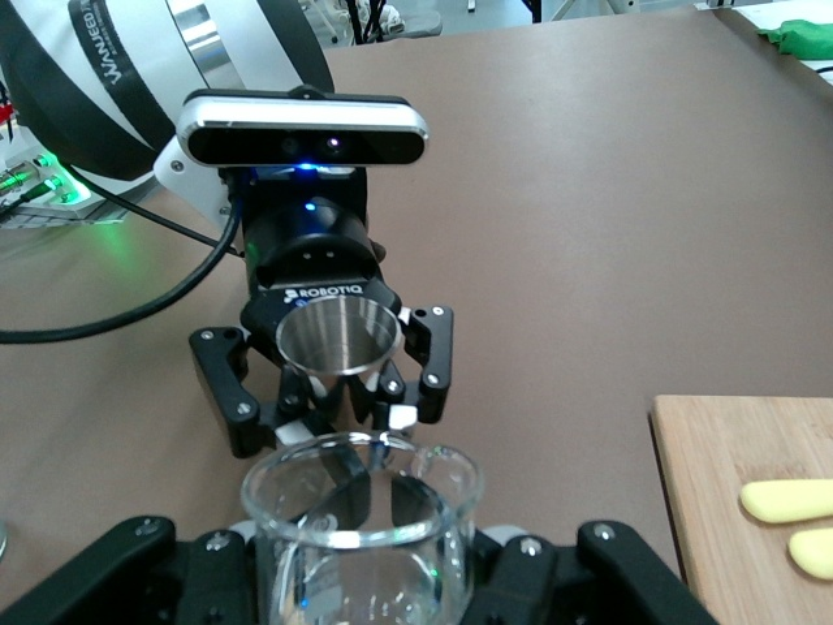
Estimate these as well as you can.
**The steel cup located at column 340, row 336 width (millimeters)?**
45 millimeters.

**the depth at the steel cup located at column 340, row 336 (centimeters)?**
21.1 centimeters.

